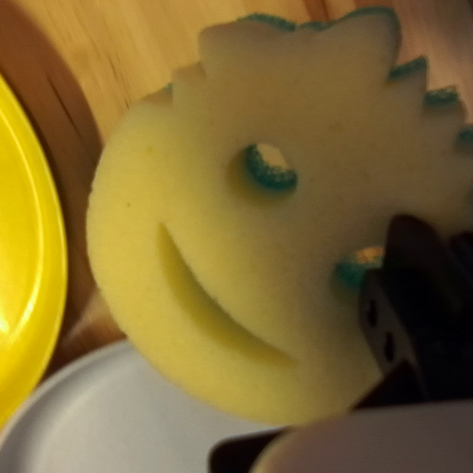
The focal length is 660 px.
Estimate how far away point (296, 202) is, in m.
0.150
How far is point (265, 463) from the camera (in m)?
0.076
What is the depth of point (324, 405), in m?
0.164
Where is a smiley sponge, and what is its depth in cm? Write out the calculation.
Position in the image: (297, 141)
Opposite edges: (159, 369), (396, 54)
Apparent size = sqrt((396 - 159)^2 + (369 - 54)^2) = 394 px
True size ≈ 9.2 cm
Depth = focal length * true size / apparent size = 660 * 9.2 / 394 = 15.4 cm
